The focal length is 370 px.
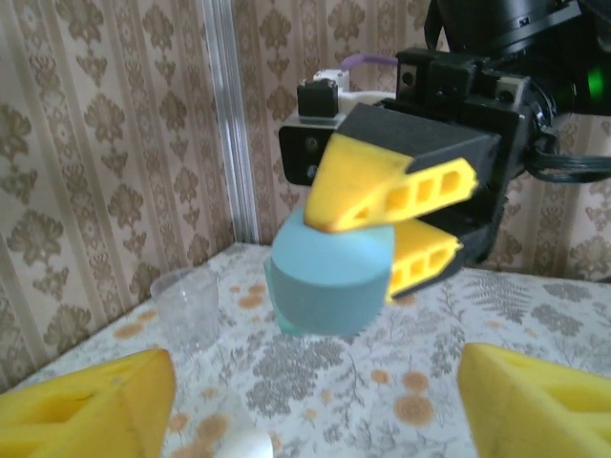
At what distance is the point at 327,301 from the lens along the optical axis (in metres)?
0.113

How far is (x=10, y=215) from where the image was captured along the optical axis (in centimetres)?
44.2

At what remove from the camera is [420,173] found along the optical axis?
0.416 ft

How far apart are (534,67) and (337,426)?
33.8cm

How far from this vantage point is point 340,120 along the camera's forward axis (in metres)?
0.211

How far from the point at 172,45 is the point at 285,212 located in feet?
1.278

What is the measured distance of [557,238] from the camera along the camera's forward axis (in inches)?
24.74

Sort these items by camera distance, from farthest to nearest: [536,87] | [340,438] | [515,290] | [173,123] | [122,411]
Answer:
1. [173,123]
2. [515,290]
3. [340,438]
4. [536,87]
5. [122,411]

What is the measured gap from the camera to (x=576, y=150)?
57.6 cm

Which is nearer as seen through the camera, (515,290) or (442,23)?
(442,23)

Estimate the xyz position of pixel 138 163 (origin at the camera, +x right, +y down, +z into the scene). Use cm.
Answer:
(-27.9, -10.8, 60.8)

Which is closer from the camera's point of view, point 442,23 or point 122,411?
point 122,411

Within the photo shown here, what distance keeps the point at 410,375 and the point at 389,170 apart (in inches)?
14.16

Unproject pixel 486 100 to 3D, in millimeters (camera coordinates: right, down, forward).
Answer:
(72, -52, 150)

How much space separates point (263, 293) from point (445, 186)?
1.673 feet

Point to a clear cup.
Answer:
(186, 305)

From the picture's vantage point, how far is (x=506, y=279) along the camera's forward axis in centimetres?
60.7

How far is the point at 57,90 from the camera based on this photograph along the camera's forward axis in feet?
1.583

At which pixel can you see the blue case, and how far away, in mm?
(329, 277), 112 mm
